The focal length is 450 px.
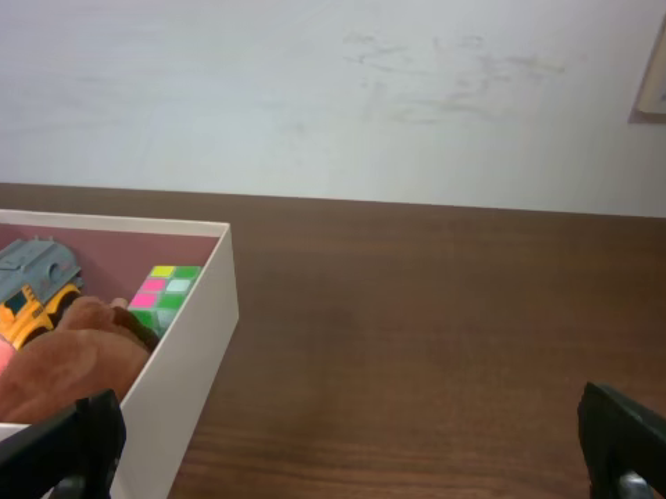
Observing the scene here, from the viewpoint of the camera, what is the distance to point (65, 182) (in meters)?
0.65

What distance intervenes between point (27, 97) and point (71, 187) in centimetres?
12.6

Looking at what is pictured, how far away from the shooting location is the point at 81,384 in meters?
0.22

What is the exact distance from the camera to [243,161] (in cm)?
61.8

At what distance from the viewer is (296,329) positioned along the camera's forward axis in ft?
1.25

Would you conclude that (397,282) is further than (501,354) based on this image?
Yes

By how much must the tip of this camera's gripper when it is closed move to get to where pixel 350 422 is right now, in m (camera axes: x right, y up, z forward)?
(0.011, -0.081, 0.206)

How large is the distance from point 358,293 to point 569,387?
19.1 centimetres

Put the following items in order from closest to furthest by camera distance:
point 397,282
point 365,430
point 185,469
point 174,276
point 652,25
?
point 185,469 < point 365,430 < point 174,276 < point 397,282 < point 652,25

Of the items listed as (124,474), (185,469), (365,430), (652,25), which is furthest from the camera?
(652,25)

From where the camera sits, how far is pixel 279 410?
0.31 metres

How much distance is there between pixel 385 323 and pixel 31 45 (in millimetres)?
554

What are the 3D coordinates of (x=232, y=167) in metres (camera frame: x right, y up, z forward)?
(-0.138, 0.114, 0.622)

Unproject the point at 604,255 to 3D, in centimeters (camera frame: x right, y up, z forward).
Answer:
(31.3, -0.7, 51.2)

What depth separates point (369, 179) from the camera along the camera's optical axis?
619mm

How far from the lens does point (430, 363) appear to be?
0.35 metres

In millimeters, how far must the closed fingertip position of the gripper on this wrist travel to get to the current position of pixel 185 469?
217

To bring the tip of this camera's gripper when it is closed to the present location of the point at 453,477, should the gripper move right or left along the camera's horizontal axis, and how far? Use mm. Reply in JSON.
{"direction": "right", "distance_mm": 71}

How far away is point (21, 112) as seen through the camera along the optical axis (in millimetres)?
601

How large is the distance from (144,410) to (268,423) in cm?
10.4

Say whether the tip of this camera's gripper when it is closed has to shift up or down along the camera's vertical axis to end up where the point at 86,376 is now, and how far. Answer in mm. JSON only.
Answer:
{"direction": "down", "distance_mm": 29}

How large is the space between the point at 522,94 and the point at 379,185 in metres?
0.21

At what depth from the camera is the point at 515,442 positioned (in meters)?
0.29

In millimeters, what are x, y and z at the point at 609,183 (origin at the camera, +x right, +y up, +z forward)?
(372, 88, 595)

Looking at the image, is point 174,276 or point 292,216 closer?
point 174,276

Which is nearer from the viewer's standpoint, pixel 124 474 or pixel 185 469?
pixel 124 474

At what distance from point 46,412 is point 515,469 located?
0.26m
